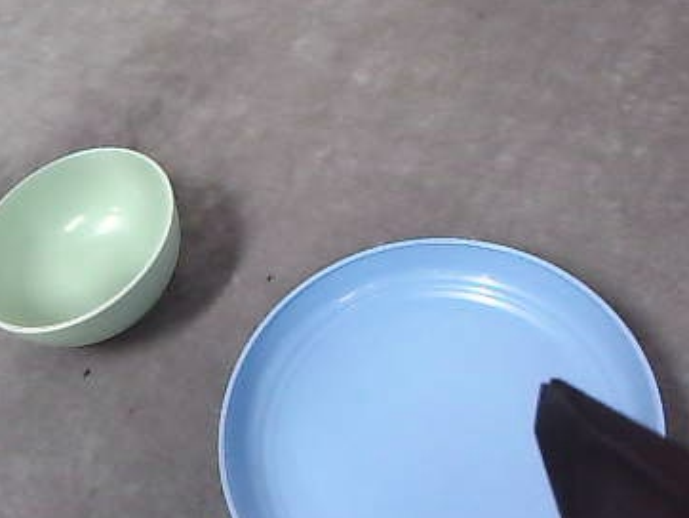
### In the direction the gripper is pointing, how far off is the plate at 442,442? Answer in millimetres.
234

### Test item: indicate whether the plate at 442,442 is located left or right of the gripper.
right

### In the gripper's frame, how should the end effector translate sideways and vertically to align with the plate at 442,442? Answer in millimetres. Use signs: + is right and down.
104, 181

